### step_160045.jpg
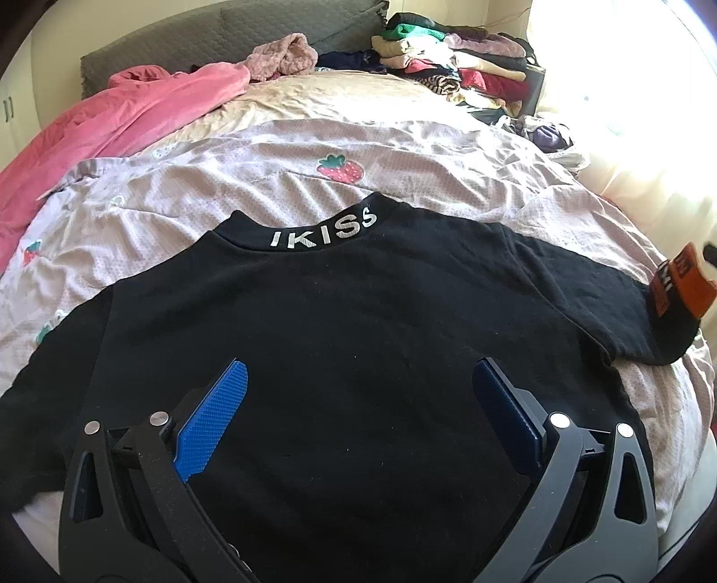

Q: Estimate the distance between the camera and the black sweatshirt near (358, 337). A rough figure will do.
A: Estimated at 17 centimetres.
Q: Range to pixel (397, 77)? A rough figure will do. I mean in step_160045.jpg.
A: Looks like 117 centimetres.
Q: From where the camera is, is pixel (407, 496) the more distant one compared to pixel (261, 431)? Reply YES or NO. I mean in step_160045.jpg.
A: NO.
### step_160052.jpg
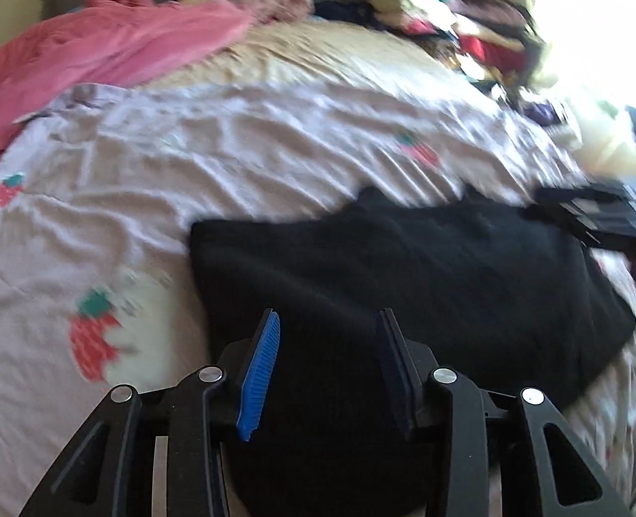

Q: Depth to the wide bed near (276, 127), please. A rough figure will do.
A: I'd estimate 32 centimetres.
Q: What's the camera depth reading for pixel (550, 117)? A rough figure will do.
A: Close to 107 centimetres.
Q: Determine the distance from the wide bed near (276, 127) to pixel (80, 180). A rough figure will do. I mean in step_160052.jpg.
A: They're about 24 centimetres apart.
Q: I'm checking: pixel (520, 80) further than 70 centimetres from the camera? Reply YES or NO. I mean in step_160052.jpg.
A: YES.
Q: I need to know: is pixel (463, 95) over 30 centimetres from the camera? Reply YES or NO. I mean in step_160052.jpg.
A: YES.
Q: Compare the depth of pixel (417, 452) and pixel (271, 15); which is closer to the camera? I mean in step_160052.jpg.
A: Should be pixel (417, 452).
